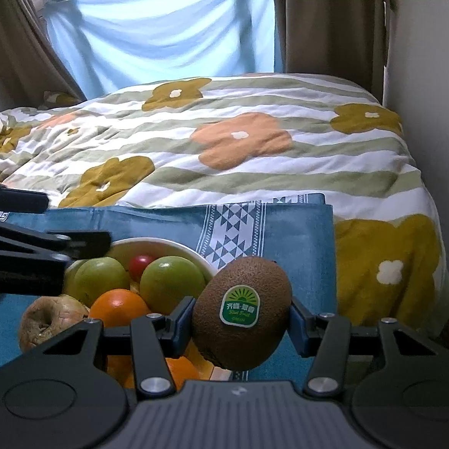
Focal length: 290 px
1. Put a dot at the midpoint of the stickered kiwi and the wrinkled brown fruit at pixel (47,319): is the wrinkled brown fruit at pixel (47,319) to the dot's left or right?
left
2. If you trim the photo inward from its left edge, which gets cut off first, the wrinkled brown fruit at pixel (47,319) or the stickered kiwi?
the wrinkled brown fruit
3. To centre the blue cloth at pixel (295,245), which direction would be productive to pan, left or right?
right
